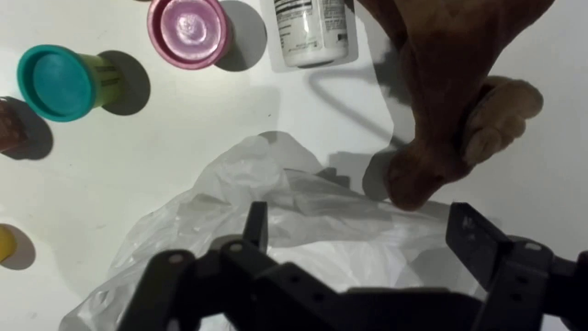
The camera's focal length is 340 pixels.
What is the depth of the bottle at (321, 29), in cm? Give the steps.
Physical size ≈ 4.6 cm
Edges: (280, 34), (346, 27)
Size in pixels = √((346 − 280)² + (34 − 27)²) = 66 px
Depth = focal length × physical size ÷ size in pixels = 340 × 4.6 ÷ 66 = 23.7 cm
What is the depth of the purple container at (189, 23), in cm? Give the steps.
Physical size ≈ 5.1 cm
Edges: (149, 34), (231, 34)
Size in pixels = 231 − 149 = 82 px
Depth = focal length × physical size ÷ size in pixels = 340 × 5.1 ÷ 82 = 21.1 cm
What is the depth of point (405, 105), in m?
0.270
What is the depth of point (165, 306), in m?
0.087
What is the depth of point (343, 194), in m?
0.274
